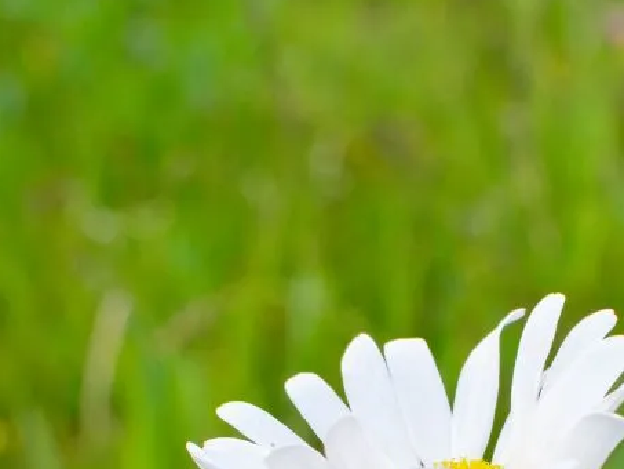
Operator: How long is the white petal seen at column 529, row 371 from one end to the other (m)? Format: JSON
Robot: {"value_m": 0.020}
